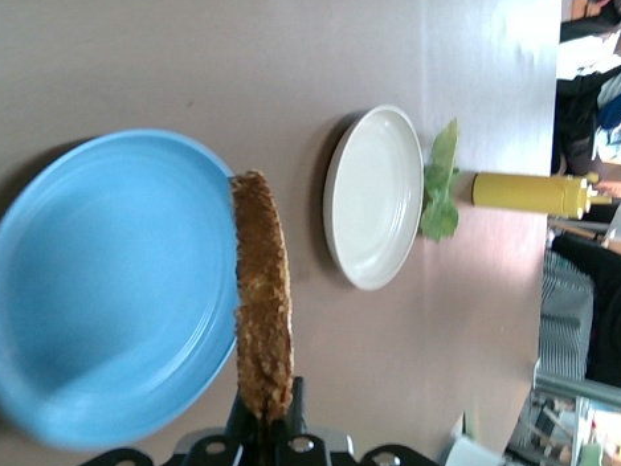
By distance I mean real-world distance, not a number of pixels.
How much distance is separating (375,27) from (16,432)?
497mm

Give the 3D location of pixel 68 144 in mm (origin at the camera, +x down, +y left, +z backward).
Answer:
(-53, 145, -301)

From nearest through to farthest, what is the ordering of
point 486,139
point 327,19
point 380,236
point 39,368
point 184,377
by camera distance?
1. point 39,368
2. point 184,377
3. point 327,19
4. point 380,236
5. point 486,139

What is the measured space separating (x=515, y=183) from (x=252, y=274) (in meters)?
0.791

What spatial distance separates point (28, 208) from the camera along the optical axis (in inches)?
10.79

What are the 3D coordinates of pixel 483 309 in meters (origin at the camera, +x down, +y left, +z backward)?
(0.152, -0.347, -1.035)

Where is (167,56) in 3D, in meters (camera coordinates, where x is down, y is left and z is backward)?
(-0.122, 0.099, -0.349)

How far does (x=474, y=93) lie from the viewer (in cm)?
83.5

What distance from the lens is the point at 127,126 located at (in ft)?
1.086

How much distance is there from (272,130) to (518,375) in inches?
46.83

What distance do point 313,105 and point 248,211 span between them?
0.356 m

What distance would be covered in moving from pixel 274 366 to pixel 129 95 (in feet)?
0.827

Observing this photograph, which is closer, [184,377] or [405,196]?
[184,377]

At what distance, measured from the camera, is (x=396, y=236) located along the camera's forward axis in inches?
25.47

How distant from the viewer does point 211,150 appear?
392 mm

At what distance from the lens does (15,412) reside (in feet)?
0.924

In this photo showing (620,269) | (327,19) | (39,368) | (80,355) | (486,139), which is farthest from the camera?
(620,269)

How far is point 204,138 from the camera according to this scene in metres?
0.384

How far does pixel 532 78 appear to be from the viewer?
111.4 centimetres

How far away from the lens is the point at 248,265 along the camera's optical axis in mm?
147

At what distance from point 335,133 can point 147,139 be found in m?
0.243

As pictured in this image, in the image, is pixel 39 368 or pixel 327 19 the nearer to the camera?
pixel 39 368

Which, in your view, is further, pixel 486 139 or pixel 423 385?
pixel 486 139
